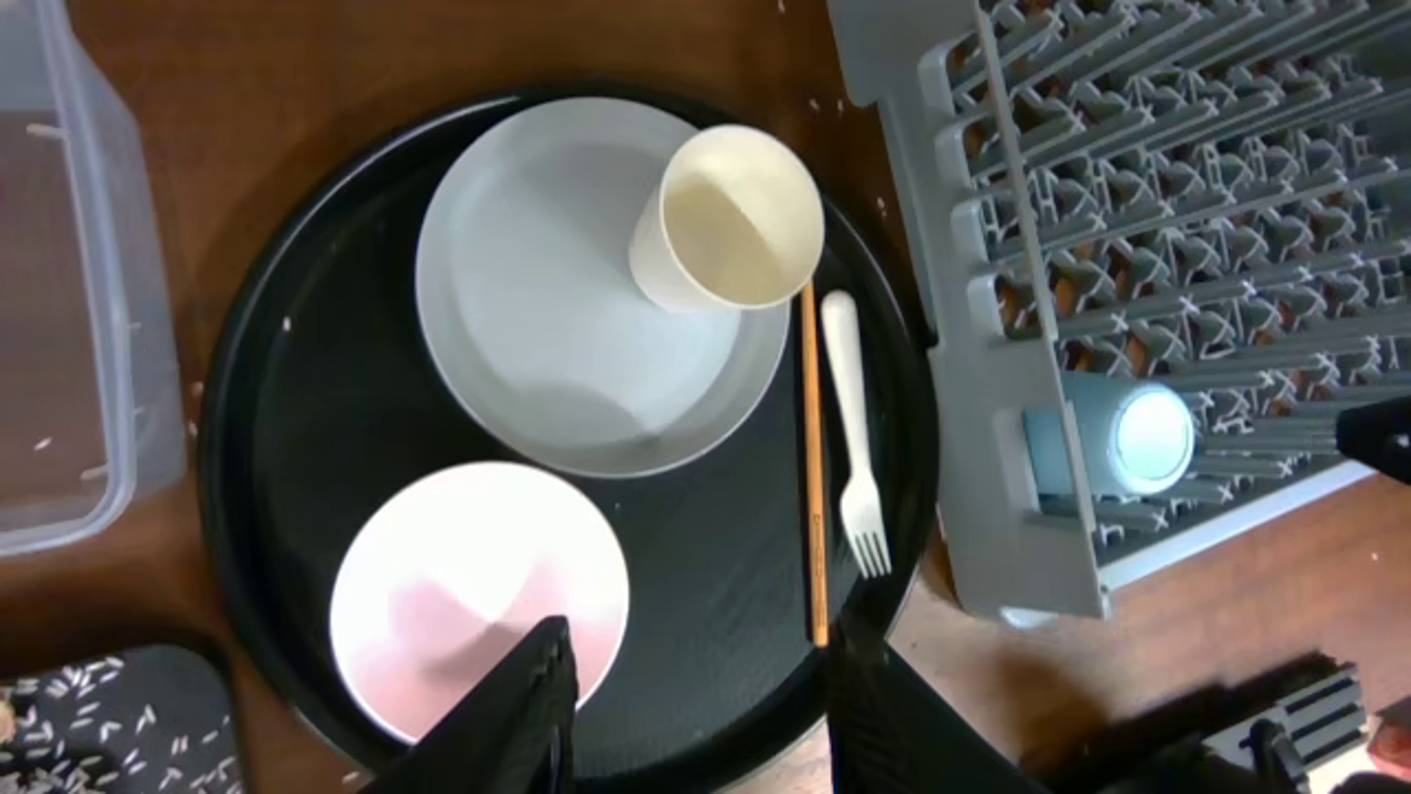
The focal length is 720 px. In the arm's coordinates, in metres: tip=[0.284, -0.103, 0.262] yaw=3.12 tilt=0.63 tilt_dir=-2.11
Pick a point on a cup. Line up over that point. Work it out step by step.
Cup: at (728, 241)
Where the gripper would land: (521, 509)
Gap right in the image ≈ 0.092 m
Gap up in the image ≈ 0.131 m
Image right, in the arm's axes = (cos(yaw), sin(yaw)) = (cos(3.12), sin(3.12)) = (-1.000, 0.022)
Image up, in the arm's axes = (-sin(yaw), cos(yaw)) = (-0.022, -1.000)
Move = gap right · image right + gap up · image up = 0.092 · (-1.000, 0.022) + 0.131 · (-0.022, -1.000) = (-0.095, -0.129) m
Goal = tip + move = (0.284, -0.103) + (-0.095, -0.129) = (0.189, -0.232) m
Distance to move = √((-0.095)² + (-0.129)²) = 0.160 m
Lined up before the move (within 0.02 m)? 0.160 ≥ 0.02, so no
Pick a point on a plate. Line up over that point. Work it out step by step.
Plate: at (609, 384)
Where the gripper would land: (521, 509)
Gap right in the image ≈ 0.044 m
Gap up in the image ≈ 0.062 m
Image right, in the arm's axes = (cos(yaw), sin(yaw)) = (cos(3.12), sin(3.12)) = (-1.000, 0.022)
Image up, in the arm's axes = (-sin(yaw), cos(yaw)) = (-0.022, -1.000)
Move = gap right · image right + gap up · image up = 0.044 · (-1.000, 0.022) + 0.062 · (-0.022, -1.000) = (-0.045, -0.061) m
Goal = tip + move = (0.284, -0.103) + (-0.045, -0.061) = (0.239, -0.164) m
Distance to move = √((-0.045)² + (-0.061)²) = 0.076 m
Lined up before the move (within 0.02 m)? 0.076 ≥ 0.02, so no
